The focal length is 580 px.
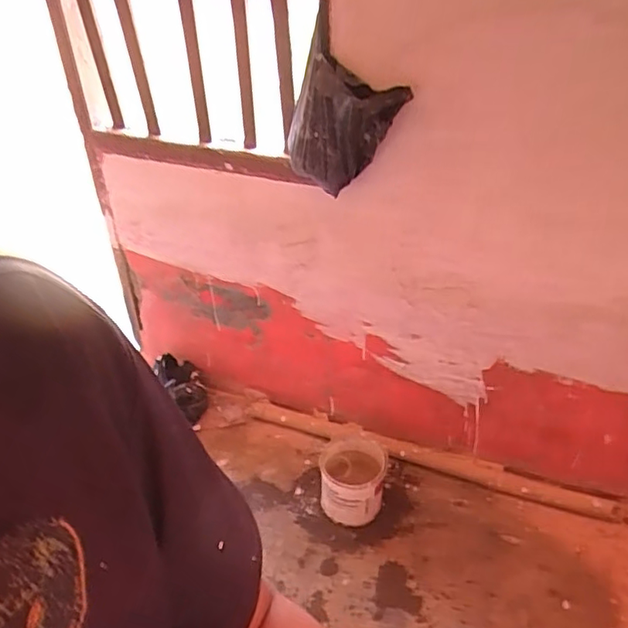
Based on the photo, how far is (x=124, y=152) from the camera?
169.0 cm

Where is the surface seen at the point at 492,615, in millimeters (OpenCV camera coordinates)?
(466, 787, 1498)

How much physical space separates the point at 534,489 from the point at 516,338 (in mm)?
543

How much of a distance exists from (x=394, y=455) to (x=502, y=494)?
350 millimetres

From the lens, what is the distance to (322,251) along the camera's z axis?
1607 mm

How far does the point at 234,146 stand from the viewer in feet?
5.039

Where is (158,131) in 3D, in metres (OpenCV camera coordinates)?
(-0.437, -0.510, 1.637)

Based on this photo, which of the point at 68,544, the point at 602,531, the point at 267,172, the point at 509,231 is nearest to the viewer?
the point at 68,544

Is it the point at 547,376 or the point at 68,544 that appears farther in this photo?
the point at 547,376

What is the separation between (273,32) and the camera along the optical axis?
4.916 ft

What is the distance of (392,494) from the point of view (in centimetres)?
174.4

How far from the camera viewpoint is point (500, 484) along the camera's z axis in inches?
70.09

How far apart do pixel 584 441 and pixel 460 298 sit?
1.909 ft

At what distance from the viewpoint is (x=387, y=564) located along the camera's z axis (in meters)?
1.606

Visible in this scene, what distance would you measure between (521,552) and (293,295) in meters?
0.986

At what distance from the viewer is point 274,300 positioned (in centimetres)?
176.6

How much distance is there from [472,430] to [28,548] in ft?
5.705

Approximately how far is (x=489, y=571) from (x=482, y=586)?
5.0cm

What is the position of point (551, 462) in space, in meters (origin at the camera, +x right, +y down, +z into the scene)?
(0.723, 0.452, 1.751)

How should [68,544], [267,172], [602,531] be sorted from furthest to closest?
[602,531] > [267,172] > [68,544]

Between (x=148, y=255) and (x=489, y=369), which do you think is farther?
(x=148, y=255)

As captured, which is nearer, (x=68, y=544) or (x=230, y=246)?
(x=68, y=544)

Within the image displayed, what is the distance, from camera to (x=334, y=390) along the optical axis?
189.0cm
